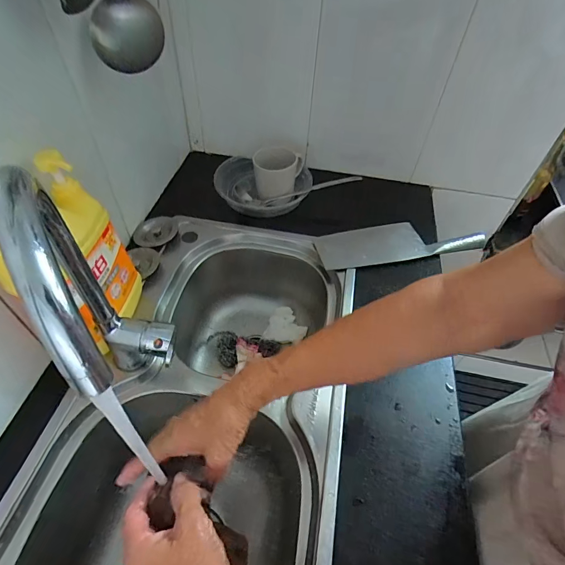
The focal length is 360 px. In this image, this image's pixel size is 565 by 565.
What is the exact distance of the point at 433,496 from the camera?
43.6 centimetres

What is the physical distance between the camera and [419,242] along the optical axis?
2.323 feet

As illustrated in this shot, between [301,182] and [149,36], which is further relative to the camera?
[301,182]

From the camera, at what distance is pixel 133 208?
2.975 ft

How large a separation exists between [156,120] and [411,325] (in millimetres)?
733

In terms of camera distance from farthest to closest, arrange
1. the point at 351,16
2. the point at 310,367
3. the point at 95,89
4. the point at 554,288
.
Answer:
the point at 351,16 → the point at 95,89 → the point at 310,367 → the point at 554,288

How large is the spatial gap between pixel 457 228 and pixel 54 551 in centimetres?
101.8

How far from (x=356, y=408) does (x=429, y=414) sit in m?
0.102

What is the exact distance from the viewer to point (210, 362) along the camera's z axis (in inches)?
28.24

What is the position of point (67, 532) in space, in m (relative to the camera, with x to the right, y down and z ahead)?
(-0.315, 0.366, 0.529)

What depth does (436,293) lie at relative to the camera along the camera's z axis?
33.0cm

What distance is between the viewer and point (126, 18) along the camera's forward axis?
1.417 ft

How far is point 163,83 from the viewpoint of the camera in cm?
74.4

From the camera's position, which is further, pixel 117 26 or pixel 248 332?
pixel 248 332

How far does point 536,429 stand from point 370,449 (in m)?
0.188

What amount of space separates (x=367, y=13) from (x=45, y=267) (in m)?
0.883

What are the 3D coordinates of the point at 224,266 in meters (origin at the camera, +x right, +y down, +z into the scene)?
(-0.126, -0.035, 0.787)

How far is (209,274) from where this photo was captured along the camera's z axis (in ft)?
2.583

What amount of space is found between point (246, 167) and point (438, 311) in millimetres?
608

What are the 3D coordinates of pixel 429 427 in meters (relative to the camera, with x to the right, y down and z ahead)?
(0.200, 0.197, 0.489)

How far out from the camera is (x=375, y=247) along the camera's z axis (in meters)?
0.691

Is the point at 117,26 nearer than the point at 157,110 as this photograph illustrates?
Yes

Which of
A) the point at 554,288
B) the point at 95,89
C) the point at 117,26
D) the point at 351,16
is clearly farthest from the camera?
the point at 351,16
